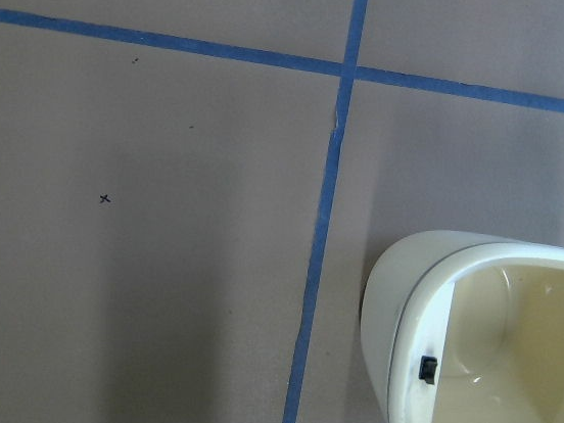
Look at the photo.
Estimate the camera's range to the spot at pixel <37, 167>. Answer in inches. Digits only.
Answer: 14.1
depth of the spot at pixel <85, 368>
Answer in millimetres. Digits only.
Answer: 367
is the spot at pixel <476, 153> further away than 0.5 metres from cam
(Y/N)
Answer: N
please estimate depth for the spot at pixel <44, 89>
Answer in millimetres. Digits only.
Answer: 355
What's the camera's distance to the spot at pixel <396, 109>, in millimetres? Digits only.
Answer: 356
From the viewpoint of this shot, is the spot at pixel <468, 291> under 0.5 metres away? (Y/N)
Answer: Y
